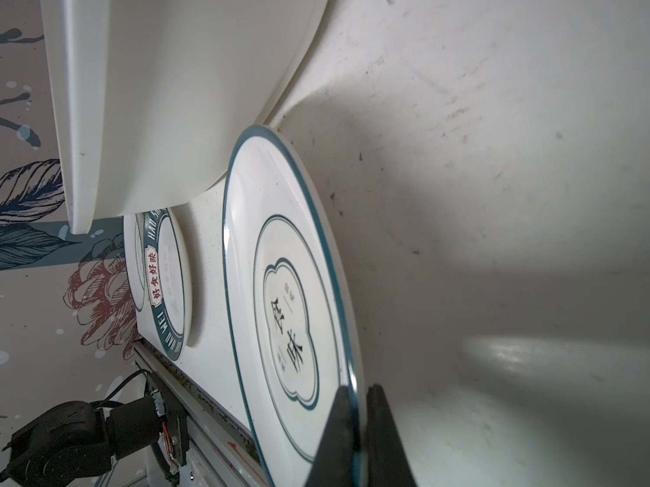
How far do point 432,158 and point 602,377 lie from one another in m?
0.071

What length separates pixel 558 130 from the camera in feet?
0.211

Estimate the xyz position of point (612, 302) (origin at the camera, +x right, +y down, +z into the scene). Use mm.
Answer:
(68, 13, 62)

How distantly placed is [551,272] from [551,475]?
5.7 cm

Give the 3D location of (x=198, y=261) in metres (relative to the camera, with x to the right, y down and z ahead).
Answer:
(-0.125, 0.016, 0.313)

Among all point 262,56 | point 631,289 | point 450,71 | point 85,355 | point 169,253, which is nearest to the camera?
point 631,289

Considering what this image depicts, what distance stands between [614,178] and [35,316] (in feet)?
2.898

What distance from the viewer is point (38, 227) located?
66.5cm

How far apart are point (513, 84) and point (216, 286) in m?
0.266

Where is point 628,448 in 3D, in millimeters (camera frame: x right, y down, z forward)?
(74, 47, 64)

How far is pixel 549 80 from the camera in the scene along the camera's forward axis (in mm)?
64

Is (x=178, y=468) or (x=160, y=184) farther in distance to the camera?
(x=178, y=468)

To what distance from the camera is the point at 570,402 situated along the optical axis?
7.3 cm

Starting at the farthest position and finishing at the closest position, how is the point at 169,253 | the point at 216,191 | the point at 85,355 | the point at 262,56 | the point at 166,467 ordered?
the point at 85,355
the point at 166,467
the point at 169,253
the point at 216,191
the point at 262,56

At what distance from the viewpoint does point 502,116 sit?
0.074 metres

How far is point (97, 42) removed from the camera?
0.276 ft

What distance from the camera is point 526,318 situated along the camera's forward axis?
7.8 centimetres

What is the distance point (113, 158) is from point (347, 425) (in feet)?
0.465

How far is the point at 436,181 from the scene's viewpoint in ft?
0.301

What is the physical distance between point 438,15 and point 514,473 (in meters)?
0.137

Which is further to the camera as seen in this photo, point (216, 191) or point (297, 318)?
point (216, 191)

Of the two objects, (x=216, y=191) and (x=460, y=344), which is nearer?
(x=460, y=344)

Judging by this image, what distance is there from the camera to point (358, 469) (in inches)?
2.85
